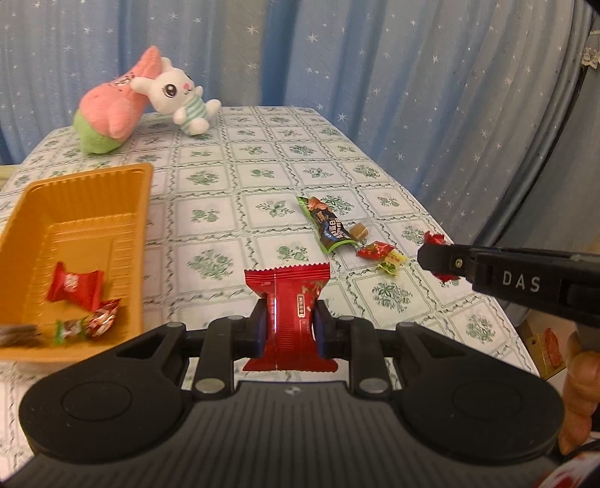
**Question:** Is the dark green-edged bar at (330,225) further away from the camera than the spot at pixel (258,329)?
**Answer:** yes

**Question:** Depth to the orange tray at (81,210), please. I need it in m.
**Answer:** approx. 0.320 m

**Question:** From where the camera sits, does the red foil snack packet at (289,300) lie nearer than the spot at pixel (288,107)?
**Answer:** yes

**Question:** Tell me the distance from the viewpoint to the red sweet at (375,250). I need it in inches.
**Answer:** approx. 13.6 in

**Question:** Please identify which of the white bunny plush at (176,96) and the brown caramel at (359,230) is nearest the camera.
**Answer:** the brown caramel

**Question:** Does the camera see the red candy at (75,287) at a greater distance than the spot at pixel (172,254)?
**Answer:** no

